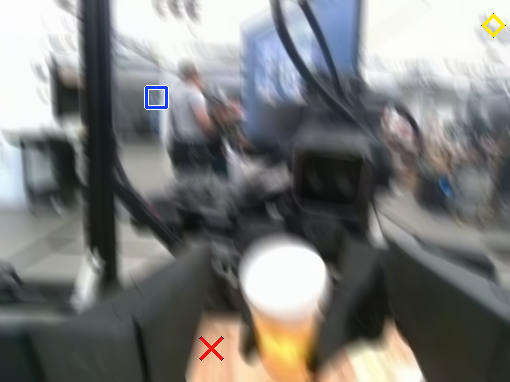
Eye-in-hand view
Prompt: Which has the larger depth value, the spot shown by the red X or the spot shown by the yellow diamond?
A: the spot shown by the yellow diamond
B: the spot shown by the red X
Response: A

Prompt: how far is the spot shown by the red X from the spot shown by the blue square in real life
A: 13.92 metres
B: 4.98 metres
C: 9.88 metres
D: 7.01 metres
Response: B

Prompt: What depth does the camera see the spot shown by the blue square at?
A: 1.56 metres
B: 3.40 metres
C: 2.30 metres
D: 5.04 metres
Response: D

